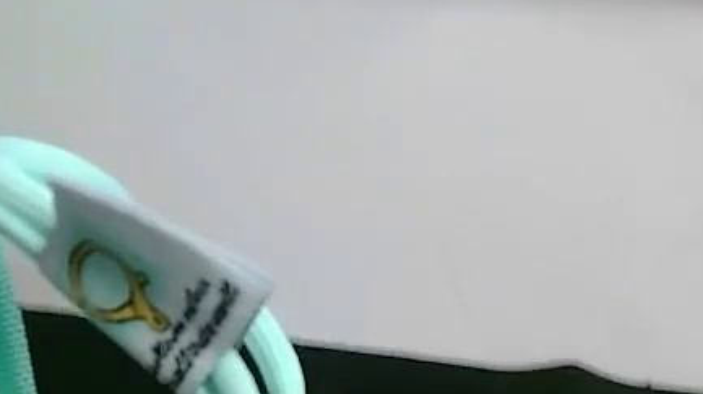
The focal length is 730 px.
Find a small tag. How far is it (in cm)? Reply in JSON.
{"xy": [174, 299], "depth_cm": 9.8}
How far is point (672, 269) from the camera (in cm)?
41.3
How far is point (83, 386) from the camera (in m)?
0.403
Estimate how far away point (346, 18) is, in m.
0.373
